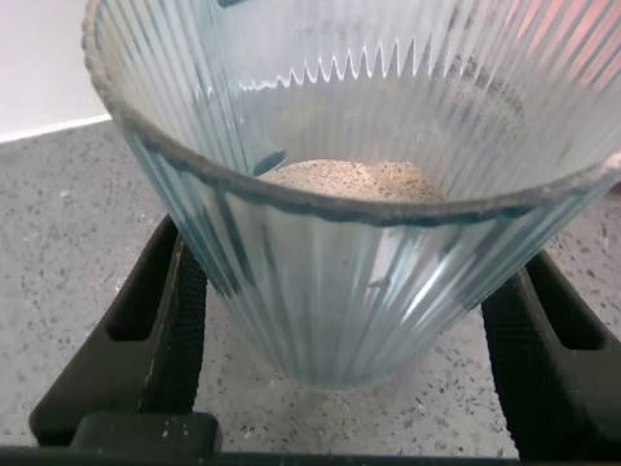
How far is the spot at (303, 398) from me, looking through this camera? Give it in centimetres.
20.0
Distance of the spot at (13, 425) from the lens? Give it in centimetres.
20.6
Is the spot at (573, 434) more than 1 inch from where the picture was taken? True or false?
True.
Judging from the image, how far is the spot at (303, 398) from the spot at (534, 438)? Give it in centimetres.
13.3
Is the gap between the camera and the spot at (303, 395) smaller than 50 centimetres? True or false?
True.
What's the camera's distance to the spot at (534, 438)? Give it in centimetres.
8.3
